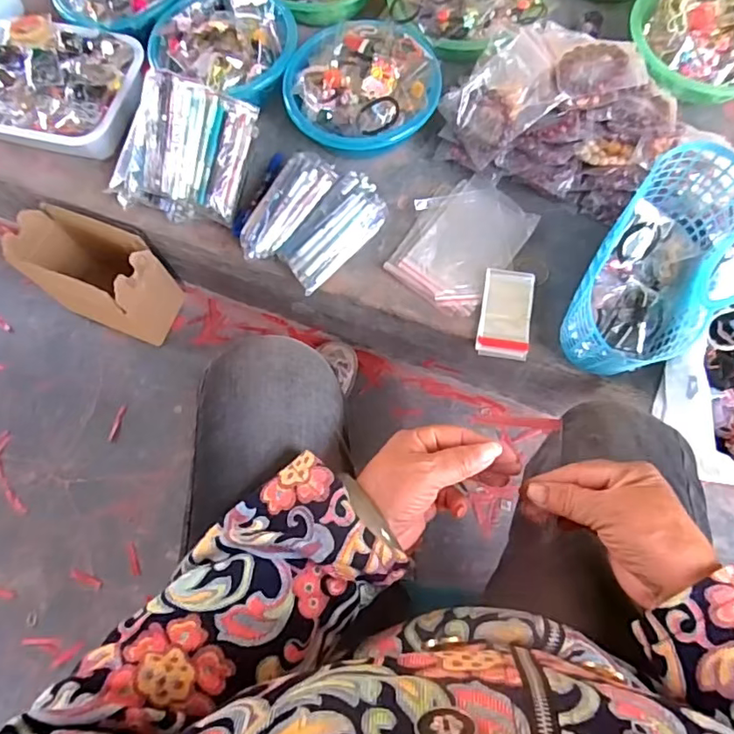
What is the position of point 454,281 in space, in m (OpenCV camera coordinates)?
(0.121, -0.119, 0.752)

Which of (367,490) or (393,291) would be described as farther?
(393,291)

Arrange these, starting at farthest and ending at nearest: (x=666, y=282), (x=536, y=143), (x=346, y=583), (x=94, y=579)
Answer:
1. (x=94, y=579)
2. (x=536, y=143)
3. (x=666, y=282)
4. (x=346, y=583)

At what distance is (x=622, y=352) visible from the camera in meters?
0.64

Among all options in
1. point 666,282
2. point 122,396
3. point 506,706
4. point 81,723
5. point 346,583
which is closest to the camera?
point 506,706

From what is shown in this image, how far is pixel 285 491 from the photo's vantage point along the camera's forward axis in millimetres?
368

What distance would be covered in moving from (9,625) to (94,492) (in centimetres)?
22.0

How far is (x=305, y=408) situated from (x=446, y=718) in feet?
0.77

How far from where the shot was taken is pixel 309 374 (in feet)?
1.39

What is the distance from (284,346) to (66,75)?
68.2 centimetres

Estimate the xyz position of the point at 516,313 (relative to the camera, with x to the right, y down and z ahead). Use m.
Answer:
(0.202, -0.072, 0.735)

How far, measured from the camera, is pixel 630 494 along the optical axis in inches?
13.80

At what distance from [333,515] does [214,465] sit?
0.11 m

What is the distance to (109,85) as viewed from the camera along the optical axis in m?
0.80

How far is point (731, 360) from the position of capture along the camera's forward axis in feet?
2.17

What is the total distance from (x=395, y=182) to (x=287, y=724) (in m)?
0.73

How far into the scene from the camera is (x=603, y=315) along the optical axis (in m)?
0.65

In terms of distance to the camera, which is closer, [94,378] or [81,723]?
[81,723]

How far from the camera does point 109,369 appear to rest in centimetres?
93.9

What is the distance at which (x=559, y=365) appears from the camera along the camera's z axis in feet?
2.35

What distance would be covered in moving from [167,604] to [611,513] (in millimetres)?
279

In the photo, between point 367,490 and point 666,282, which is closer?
point 367,490

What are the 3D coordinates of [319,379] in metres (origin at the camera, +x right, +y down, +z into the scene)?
(-0.037, 0.010, 0.429)
